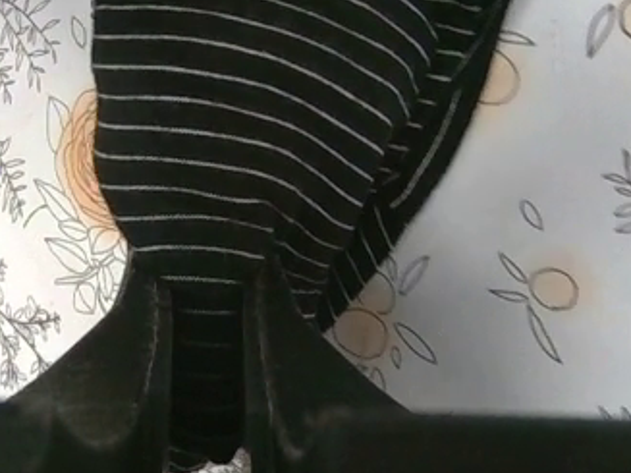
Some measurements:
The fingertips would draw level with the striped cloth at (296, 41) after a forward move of 0.02 m.
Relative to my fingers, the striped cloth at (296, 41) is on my right.
